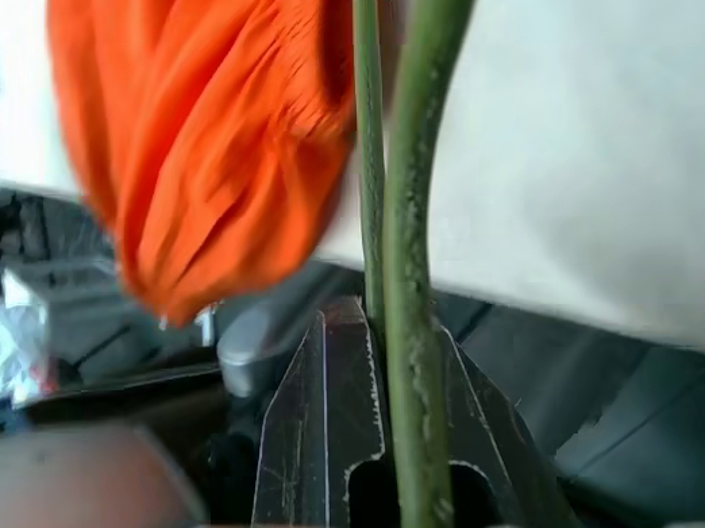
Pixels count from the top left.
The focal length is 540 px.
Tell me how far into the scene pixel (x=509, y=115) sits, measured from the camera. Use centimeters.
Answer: 15.2
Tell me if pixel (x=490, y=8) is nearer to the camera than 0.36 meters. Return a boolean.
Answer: True
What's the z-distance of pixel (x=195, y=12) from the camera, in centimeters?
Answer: 20.7
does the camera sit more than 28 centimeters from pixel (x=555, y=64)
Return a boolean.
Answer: False
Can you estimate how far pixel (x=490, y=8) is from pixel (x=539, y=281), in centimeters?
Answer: 7.7
